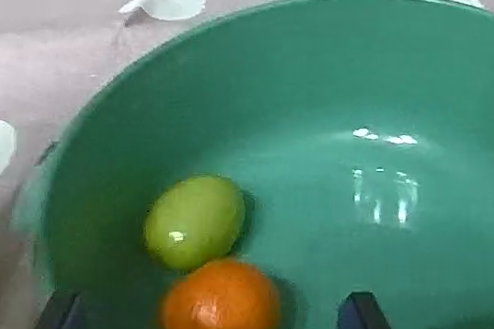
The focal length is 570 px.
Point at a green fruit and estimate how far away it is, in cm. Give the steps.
Position in the image: (194, 222)
Opposite edges: (143, 243), (244, 201)
Apparent span = √((244 − 143)² + (243 − 201)²) = 109 px
True span ≈ 4.6 cm
Distance = focal length × true span / apparent span = 570 × 4.6 / 109 = 24.1 cm
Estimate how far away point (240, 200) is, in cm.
24.1
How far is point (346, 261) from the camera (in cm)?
23.1
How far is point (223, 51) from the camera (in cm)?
25.1
